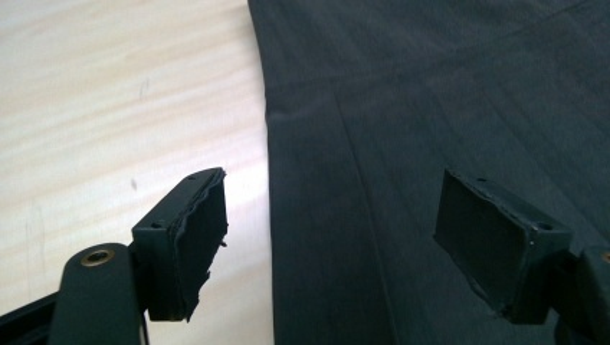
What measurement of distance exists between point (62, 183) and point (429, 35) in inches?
11.29

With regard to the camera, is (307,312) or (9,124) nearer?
(307,312)

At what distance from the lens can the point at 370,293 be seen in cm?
16.3

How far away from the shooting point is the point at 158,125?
21.9cm

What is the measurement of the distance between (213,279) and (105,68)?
0.196 m

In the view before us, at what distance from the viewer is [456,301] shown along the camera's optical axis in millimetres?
158

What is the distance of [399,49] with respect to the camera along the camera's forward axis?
244 millimetres

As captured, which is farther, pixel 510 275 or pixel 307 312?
pixel 307 312

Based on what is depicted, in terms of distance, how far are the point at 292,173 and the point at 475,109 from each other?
5.25 inches

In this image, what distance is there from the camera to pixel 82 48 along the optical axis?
26.1 cm

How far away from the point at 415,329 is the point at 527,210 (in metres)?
0.106

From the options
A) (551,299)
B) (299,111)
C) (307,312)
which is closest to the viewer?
(551,299)

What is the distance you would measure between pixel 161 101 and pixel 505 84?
0.250 m

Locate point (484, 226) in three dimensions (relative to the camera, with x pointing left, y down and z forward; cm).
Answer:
(-4.6, 1.4, 7.9)

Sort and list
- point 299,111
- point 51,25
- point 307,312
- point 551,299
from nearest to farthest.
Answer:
point 551,299 < point 307,312 < point 299,111 < point 51,25

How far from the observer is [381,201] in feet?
0.609

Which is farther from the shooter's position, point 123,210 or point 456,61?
point 456,61

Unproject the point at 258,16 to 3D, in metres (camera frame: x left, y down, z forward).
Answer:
(0.041, -0.135, 0.268)

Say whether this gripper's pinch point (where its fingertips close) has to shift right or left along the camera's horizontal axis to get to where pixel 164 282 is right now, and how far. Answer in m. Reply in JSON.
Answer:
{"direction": "left", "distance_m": 0.041}

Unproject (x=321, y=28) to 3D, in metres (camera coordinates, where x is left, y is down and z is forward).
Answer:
(-0.014, -0.120, 0.259)

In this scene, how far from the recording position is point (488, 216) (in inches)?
3.07

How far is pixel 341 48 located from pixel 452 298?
191 millimetres

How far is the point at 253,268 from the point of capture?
0.171 m

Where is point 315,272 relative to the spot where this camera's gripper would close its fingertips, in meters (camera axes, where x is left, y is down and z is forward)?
(0.004, 0.046, 0.055)

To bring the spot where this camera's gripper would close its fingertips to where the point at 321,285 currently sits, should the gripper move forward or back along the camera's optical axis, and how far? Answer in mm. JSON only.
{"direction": "forward", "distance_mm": 52}

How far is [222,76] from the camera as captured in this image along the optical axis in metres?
0.239

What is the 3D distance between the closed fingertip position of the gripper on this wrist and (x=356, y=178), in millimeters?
83
